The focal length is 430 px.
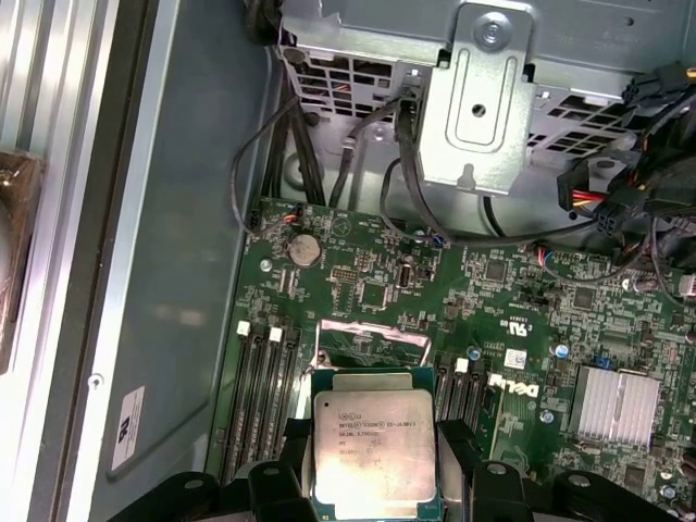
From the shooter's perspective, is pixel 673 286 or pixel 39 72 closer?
pixel 673 286

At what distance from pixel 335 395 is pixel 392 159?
18.7 cm

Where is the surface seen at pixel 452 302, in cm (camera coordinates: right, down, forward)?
(6.7, 2.3, 27.5)

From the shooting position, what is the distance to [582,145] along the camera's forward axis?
10.20 inches

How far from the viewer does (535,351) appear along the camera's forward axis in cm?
27.4

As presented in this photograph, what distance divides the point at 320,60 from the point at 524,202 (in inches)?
6.46

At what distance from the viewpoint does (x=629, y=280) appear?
0.892 feet

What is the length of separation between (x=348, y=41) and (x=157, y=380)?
0.18 m

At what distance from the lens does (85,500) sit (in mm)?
133

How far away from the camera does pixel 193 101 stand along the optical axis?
0.533ft

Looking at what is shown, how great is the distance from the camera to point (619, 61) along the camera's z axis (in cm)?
19.3

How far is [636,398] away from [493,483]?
0.731 feet

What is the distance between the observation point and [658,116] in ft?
0.64

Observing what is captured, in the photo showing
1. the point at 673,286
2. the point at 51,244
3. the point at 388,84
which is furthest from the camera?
the point at 51,244

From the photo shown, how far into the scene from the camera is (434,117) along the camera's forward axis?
0.641ft

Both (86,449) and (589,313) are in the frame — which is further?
(589,313)

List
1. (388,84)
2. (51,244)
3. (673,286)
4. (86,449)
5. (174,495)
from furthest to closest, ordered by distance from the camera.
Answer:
(51,244) → (673,286) → (388,84) → (86,449) → (174,495)

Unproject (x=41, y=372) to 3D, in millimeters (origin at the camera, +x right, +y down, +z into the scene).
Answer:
(-221, 76, 306)

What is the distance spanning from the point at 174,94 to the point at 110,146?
28mm

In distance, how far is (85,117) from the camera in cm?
30.6

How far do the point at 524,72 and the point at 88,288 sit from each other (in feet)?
0.66

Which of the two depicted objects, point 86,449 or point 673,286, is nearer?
point 86,449

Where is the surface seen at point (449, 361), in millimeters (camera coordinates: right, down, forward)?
(64, 60, 272)
